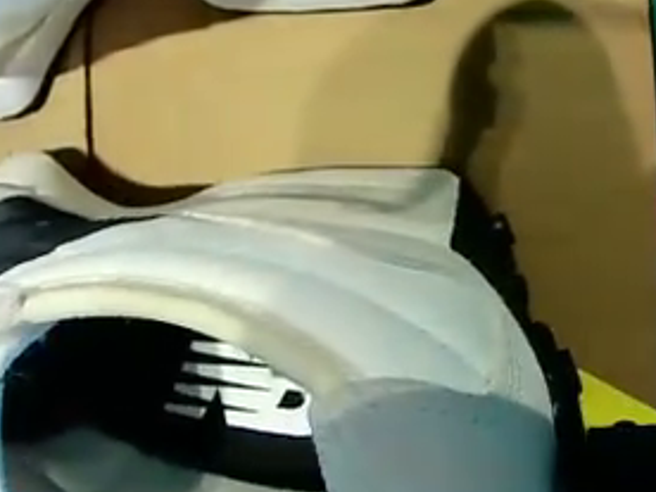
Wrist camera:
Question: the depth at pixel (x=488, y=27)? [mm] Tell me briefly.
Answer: Depth: 133 millimetres.

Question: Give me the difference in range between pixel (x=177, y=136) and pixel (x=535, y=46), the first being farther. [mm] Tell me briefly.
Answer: Something like 42 millimetres.

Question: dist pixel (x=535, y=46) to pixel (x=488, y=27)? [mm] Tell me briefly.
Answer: About 16 millimetres apart.

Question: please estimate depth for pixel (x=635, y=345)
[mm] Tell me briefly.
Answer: Roughly 140 millimetres from the viewpoint.

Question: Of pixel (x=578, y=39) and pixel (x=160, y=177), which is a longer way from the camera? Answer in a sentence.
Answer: Pixel (x=160, y=177) is the more distant one.

